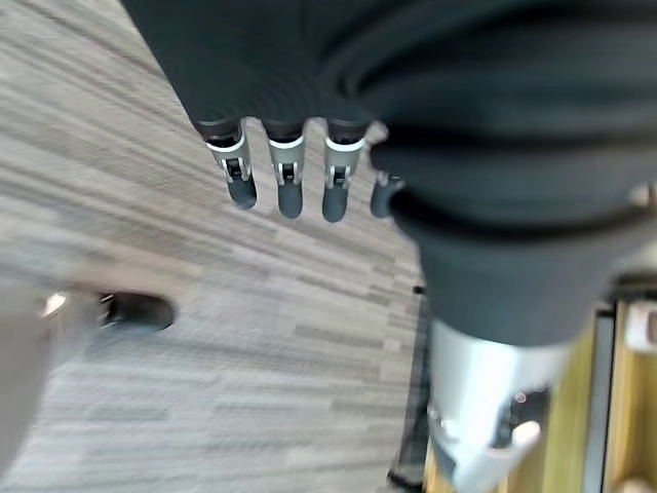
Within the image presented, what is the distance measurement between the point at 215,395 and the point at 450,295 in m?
0.631

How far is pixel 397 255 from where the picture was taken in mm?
912

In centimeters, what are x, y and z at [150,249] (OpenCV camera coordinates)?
(-31.3, -2.9, 54.2)

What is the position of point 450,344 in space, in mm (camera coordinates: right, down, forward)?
(33, 23, 94)

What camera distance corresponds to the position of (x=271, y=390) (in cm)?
67.3

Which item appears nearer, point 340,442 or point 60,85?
point 60,85

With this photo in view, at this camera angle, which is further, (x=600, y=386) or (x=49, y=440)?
(x=600, y=386)

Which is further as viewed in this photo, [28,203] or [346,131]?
[28,203]

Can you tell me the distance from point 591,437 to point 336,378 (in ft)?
1.701

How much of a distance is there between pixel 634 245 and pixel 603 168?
0.023m

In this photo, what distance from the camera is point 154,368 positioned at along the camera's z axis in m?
0.546

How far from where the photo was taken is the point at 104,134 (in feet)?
1.641

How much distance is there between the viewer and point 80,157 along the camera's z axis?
0.483 metres

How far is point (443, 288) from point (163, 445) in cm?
64.9

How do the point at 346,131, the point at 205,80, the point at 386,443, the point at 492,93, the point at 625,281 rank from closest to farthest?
the point at 492,93 < the point at 205,80 < the point at 346,131 < the point at 625,281 < the point at 386,443

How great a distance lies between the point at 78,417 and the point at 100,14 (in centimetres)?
62.2

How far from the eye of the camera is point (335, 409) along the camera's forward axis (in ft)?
2.535

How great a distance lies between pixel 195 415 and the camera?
0.583m

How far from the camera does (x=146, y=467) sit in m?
0.536

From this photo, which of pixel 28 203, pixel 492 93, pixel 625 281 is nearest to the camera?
pixel 492 93

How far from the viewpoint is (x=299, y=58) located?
62 millimetres

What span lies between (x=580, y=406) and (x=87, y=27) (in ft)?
3.543

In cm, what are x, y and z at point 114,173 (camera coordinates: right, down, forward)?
(-35.1, -14.8, 50.9)
